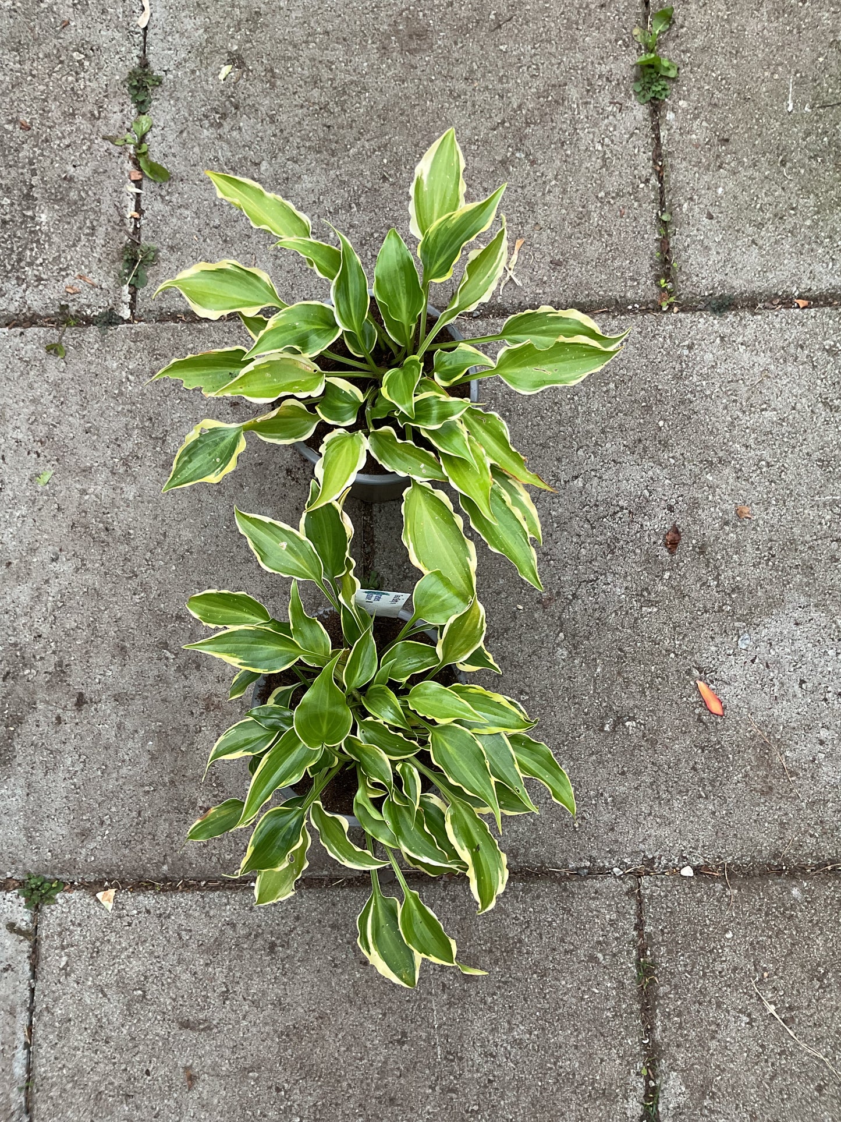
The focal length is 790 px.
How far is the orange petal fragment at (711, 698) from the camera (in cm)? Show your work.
Edge pixels: (701, 680), (718, 716)
True size: about 11.4 cm
Size in pixels = sqrt((718 - 701)^2 + (716 - 680)^2) = 40 px
Distance = focal length * true size / size in pixels = 790 * 11.4 / 40 = 225.2 cm
